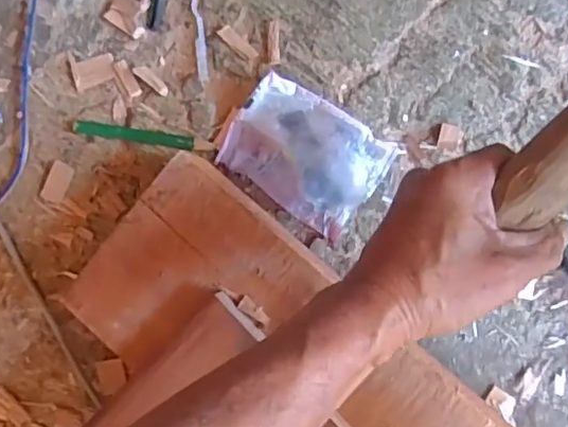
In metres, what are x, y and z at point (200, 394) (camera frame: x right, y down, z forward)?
(-0.036, 0.078, 0.259)

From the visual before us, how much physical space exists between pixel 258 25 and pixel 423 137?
0.173 metres

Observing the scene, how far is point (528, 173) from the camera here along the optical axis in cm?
29.8

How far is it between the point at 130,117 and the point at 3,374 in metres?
0.264

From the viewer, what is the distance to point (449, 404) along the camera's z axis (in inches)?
16.40

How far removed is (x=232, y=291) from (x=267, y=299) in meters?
0.027

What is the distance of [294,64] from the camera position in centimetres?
51.0

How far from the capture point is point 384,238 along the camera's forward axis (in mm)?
319

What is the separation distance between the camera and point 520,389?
1.545 ft

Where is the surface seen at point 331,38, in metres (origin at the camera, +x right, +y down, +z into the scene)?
(0.041, -0.151, 0.508)

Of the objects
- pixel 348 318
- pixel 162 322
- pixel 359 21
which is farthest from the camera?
pixel 359 21

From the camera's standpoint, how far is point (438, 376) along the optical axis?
42.1 centimetres

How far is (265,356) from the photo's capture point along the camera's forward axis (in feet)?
0.896

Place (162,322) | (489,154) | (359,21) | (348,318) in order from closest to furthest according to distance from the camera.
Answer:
(348,318) → (489,154) → (162,322) → (359,21)

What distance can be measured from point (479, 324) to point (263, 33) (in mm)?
306

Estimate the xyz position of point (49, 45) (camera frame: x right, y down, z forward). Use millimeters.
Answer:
(-216, -156, 551)

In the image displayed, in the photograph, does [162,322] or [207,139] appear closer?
[162,322]

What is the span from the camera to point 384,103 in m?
0.501

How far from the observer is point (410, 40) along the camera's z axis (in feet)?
1.629

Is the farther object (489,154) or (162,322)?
(162,322)

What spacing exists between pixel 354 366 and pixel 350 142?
0.819ft

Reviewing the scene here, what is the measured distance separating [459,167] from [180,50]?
0.316m
